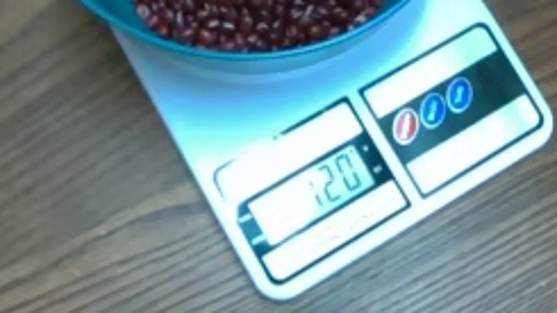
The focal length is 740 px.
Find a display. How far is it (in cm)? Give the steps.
Location: (337, 178)
Edges: (260, 224), (364, 163)
Apparent size = sqrt((364 - 260)^2 + (224 - 163)^2) = 121 px
True size: about 5.1 cm
Depth = focal length * true size / apparent size = 740 * 5.1 / 121 = 31.2 cm
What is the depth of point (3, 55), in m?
0.344
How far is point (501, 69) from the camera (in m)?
0.336
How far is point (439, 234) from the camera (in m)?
0.332
